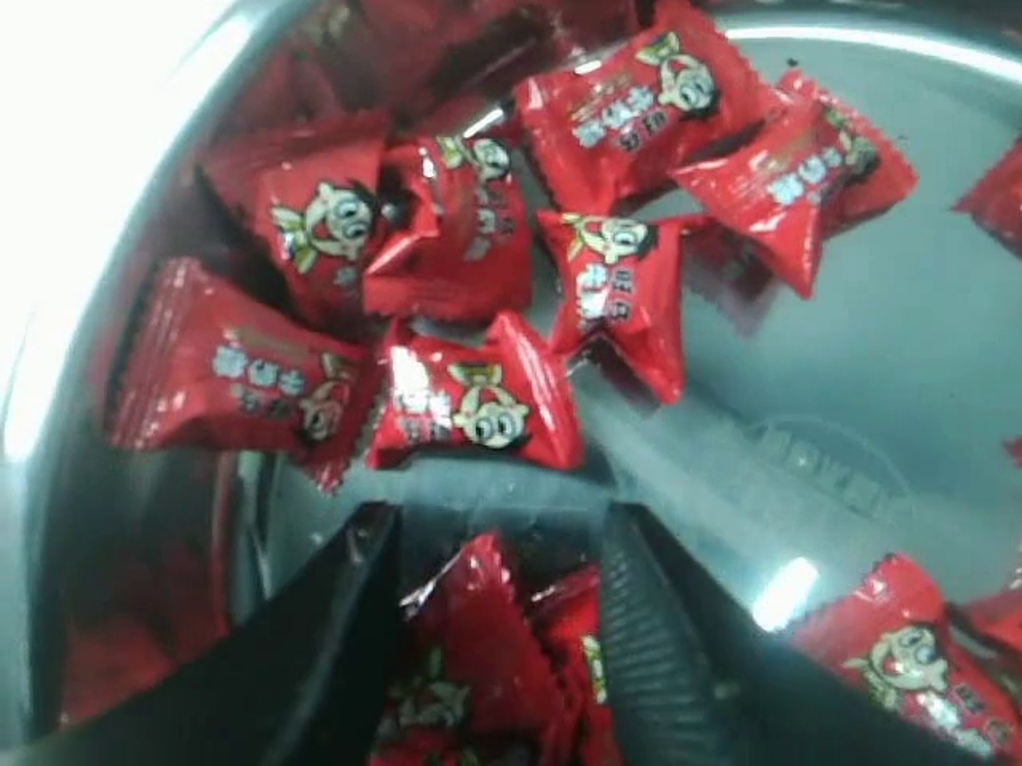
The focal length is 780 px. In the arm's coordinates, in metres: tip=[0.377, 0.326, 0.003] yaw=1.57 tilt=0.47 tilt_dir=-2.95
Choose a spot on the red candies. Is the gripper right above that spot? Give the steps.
Red candies: at (479, 639)
Where the gripper would land: (505, 560)
Error right in the picture ≈ -0.003 m
Error up in the picture ≈ -0.010 m
Picture right, in the arm's axes = (cos(yaw), sin(yaw)) = (cos(1.57), sin(1.57)) = (0.001, 1.000)
Picture up, in the arm's axes = (-sin(yaw), cos(yaw)) = (-1.000, 0.001)
Move = error right × picture right + error up × picture up = -0.003 × (0.001, 1.000) + (-0.010) × (-1.000, 0.001) = (0.010, -0.003) m
Goal = tip + move = (0.377, 0.326) + (0.010, -0.003) = (0.387, 0.323) m
Distance to move = √(0.010² + (-0.003)²) = 0.010 m
Lined up (within 0.02 m)? 0.010 < 0.02, so yes
